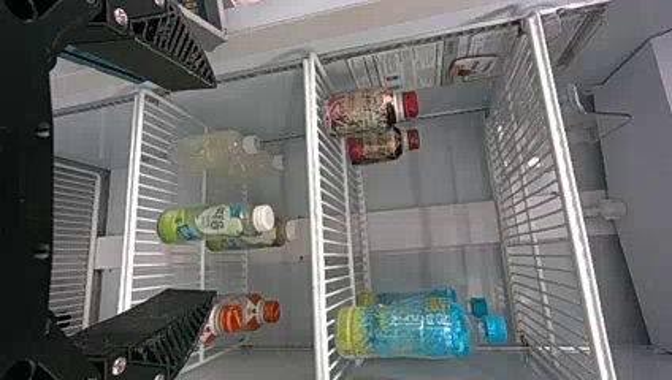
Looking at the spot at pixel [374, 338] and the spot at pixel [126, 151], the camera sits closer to the spot at pixel [374, 338].
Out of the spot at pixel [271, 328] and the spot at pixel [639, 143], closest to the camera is the spot at pixel [639, 143].
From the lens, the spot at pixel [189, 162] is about 57.4 centimeters away.
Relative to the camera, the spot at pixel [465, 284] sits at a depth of 69.3 centimeters.
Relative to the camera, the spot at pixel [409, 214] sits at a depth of 72.8 centimeters.
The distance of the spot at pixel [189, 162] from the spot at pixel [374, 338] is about 40.3 centimeters.
